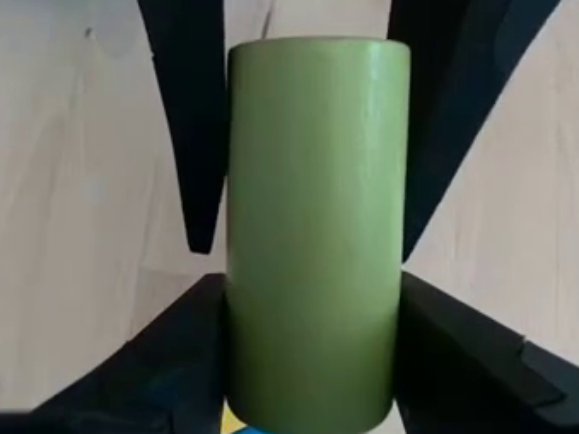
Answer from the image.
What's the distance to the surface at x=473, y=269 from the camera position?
about 258 mm
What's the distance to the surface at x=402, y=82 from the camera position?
about 86 mm
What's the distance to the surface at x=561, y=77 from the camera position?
about 279 mm
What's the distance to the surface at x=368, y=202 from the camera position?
about 83 mm
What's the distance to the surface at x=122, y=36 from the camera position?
about 268 mm
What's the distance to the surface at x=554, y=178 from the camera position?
about 269 mm
